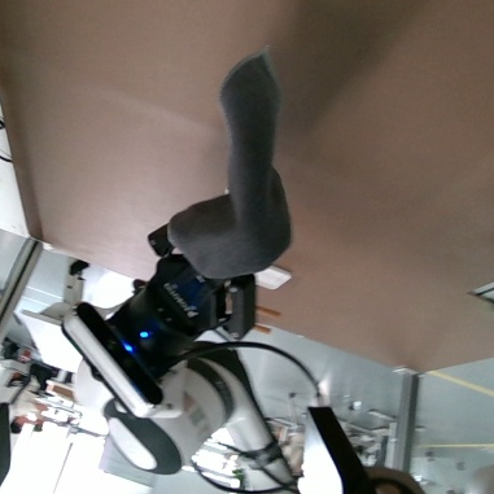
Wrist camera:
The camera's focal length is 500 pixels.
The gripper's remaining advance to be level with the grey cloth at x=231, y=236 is 28.3 centimeters.
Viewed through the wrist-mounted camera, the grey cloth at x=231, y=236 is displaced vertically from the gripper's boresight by 2.4 centimeters up.
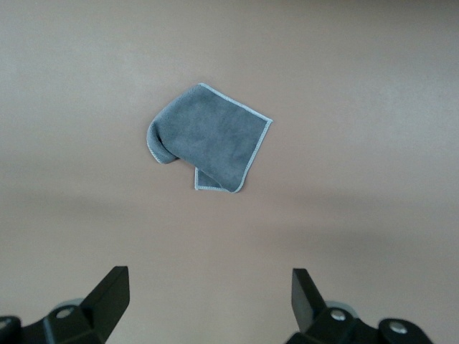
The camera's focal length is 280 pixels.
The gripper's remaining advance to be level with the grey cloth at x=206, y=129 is 36.9 centimeters.
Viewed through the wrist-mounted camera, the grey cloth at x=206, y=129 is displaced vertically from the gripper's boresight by 9.9 centimeters up.
